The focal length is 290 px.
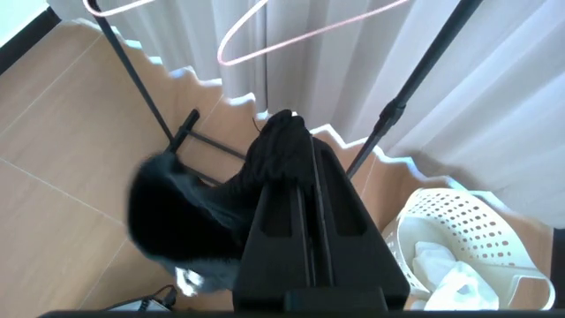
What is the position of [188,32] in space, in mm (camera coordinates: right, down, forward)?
(-374, -515, 1157)

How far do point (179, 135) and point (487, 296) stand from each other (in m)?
1.280

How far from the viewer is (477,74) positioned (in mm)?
777

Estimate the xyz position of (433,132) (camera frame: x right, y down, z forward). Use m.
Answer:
(0.581, -0.103, 1.081)

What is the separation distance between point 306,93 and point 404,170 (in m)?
0.594

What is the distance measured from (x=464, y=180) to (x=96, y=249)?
156.0 cm

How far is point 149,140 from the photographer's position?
135.0 cm

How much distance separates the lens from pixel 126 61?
0.840m

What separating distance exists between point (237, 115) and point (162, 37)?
1.581 ft

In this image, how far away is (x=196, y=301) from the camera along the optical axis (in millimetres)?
1075

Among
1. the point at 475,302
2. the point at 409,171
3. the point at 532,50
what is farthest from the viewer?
the point at 409,171

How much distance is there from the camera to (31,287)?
107.1 centimetres

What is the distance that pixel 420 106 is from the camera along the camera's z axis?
97.6 cm

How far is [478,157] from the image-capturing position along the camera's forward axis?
1061 millimetres

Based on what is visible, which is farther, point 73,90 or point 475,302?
point 73,90

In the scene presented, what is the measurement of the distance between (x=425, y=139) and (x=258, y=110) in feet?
2.456

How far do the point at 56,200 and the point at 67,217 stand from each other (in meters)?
0.099

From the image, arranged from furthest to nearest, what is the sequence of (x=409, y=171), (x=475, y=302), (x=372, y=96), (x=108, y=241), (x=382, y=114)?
(x=409, y=171), (x=108, y=241), (x=372, y=96), (x=475, y=302), (x=382, y=114)

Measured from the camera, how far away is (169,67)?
1.460 meters

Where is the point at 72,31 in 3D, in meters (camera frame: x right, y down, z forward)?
(-1.172, -0.721, 1.600)

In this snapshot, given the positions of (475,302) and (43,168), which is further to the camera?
(43,168)

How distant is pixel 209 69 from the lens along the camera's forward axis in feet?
4.417

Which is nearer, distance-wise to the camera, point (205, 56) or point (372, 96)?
point (372, 96)
